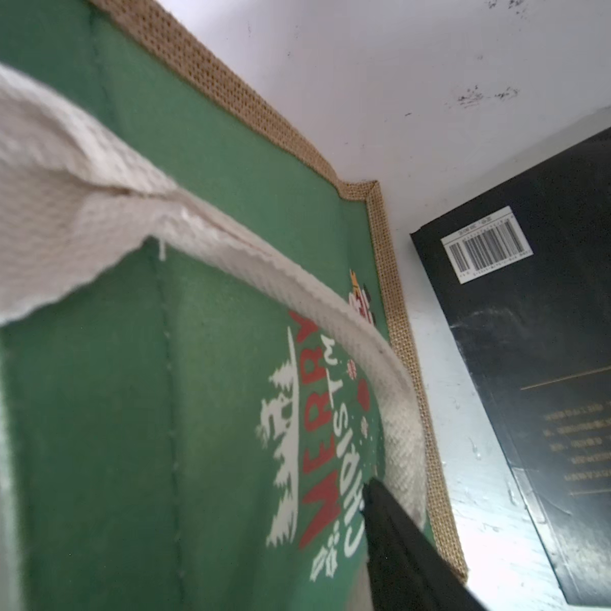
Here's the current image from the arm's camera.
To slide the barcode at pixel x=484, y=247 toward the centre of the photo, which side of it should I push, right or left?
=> Right
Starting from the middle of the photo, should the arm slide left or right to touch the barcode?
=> Right
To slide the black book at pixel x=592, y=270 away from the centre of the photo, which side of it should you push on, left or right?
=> Left
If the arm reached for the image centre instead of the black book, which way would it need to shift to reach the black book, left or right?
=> Right
